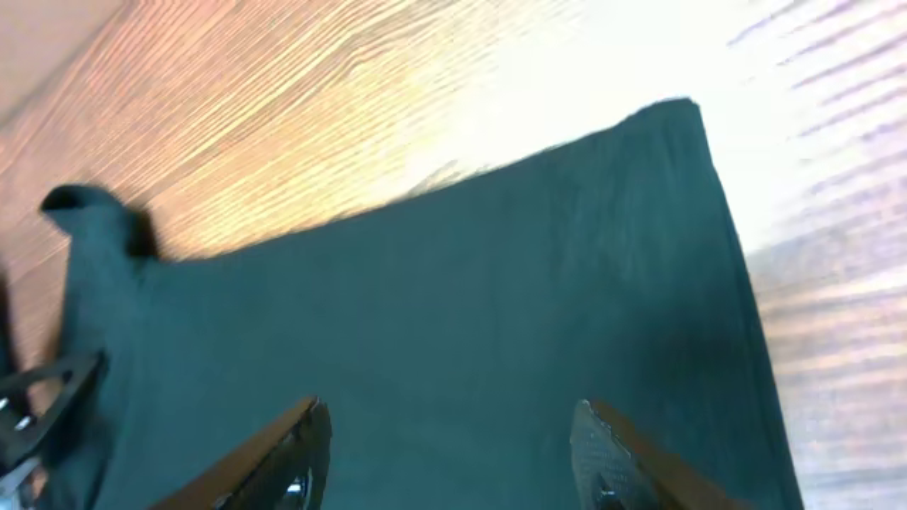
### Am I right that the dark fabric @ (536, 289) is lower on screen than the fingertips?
no

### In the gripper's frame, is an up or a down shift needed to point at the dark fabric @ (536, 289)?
down

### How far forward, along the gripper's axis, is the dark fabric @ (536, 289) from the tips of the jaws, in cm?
13.9 cm

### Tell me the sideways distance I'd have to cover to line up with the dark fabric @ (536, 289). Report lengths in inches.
1.8 in to the right

